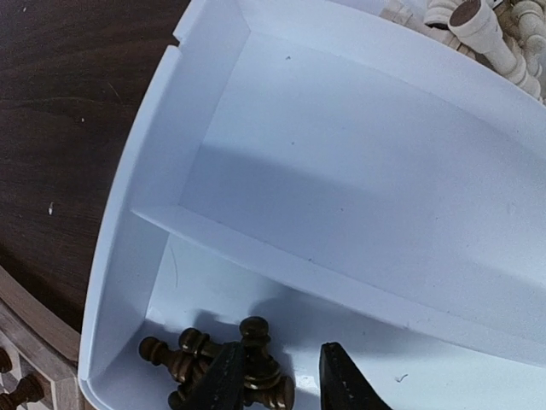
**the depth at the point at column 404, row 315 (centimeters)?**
7.9 centimeters

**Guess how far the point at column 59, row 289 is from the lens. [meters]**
0.127 meters

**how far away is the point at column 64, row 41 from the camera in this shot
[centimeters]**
12.6 centimeters

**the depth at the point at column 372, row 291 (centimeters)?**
9.4 centimeters

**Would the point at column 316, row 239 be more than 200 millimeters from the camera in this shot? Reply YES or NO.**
NO

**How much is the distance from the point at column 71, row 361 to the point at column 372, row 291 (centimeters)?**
14.3 centimeters

